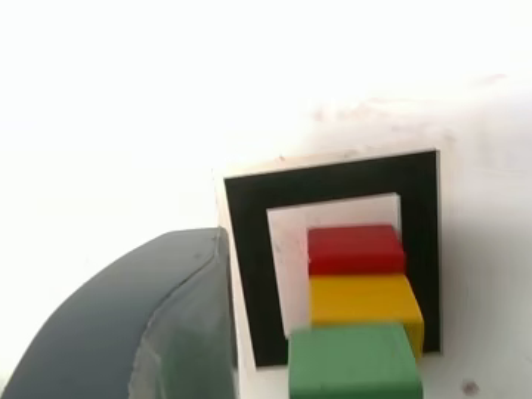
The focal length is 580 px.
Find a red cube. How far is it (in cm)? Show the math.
Pixel: (349, 249)
Edge pixels: (308, 249), (402, 249)
Size in the image = 402 - 308 = 94 px
True size: about 4.0 cm
Depth = focal length * true size / size in the image = 580 * 4.0 / 94 = 24.7 cm
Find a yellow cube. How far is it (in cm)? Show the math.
Pixel: (342, 300)
Edge pixels: (311, 316), (421, 316)
Size in the image = 421 - 311 = 110 px
True size: about 4.1 cm
Depth = focal length * true size / size in the image = 580 * 4.1 / 110 = 21.6 cm
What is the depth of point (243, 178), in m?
0.270
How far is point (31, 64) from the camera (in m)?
0.260
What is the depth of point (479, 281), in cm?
27.7
